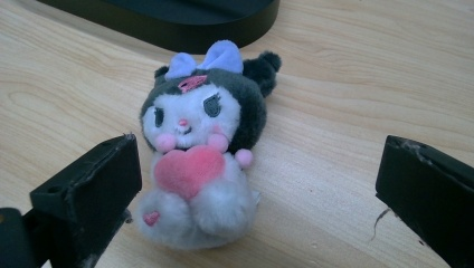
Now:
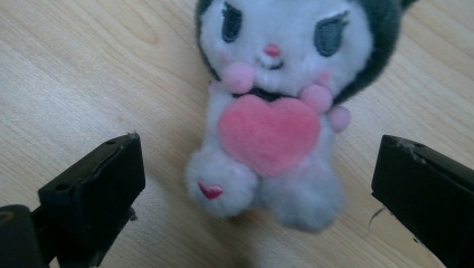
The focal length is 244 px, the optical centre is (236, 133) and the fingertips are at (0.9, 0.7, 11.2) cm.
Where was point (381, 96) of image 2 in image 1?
[293, 149]
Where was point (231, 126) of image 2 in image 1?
[160, 167]
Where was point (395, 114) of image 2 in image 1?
[309, 159]
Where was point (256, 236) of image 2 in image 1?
out of view
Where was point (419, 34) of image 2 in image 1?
[303, 107]
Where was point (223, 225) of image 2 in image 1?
out of view
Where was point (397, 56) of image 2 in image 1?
[293, 122]
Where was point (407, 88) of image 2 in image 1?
[310, 140]
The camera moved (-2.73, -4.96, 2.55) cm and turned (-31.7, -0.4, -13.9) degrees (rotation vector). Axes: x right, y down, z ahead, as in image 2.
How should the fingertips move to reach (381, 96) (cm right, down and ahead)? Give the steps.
In image 1: (293, 149)
Lens distortion: small
Without the rotation = (293, 149) rotated by (31.7, 0.4, 13.9) degrees = (313, 21)
Disparity in y = 21 - 96 = -75 px
Pixels from centre = 21 - 133 = -112 px
Depth = (focal length · move down - pixels from centre · move ahead) / disparity = (244 · (-4.96) - (-112) · 2.55) / (-75) = (-1210.24 - (-285.6)) / (-75) = -924.64 / (-75) = 12.3 cm
Right of the camera = (x - centre x) · depth / focal length = (381 - 236) · 12.3 / 244 = 7.3 cm
Down from the camera = (y - centre y) · depth / focal length = (96 - 133) · 12.3 / 244 = -1.9 cm
Offset = (right, down, depth) - fingertips = (7.3, -1.9, 12.3) - (0.9, 0.7, 11.2) = (6.4, -2.6, 1.1) cm
Between the fingers? no
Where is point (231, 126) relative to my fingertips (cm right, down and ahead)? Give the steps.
In image 1: (160, 167)
Lens distortion: small
Without the rotation = (160, 167) rotated by (31.7, 0.4, 13.9) degrees = (165, 5)
Disparity in y = 5 - 126 = -121 px
Pixels from centre = 5 - 133 = -128 px
Depth = (focal length · move down - pixels from centre · move ahead) / disparity = (244 · (-4.96) - (-128) · 2.55) / (-121) = (-1210.24 - (-326.4)) / (-121) = -883.84 / (-121) = 7.3 cm
Right of the camera = (x - centre x) · depth / focal length = (231 - 236) · 7.3 / 244 = -0.1 cm
Down from the camera = (y - centre y) · depth / focal length = (126 - 133) · 7.3 / 244 = -0.2 cm
Offset = (right, down, depth) - fingertips = (-0.1, -0.2, 7.3) - (0.9, 0.7, 11.2) = (-1.0, -0.9, -3.9) cm
Between the fingers? no
